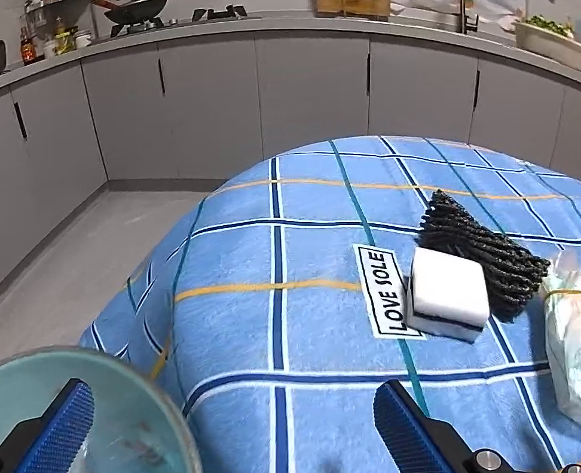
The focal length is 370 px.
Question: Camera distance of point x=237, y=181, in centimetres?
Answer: 39.5 centimetres

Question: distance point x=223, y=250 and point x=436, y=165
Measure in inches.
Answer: 12.4 inches

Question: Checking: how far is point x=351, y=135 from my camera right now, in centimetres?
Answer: 144.2 centimetres

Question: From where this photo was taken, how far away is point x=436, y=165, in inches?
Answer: 17.8 inches

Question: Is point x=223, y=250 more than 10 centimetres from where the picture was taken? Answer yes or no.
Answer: yes

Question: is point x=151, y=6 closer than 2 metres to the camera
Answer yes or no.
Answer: yes

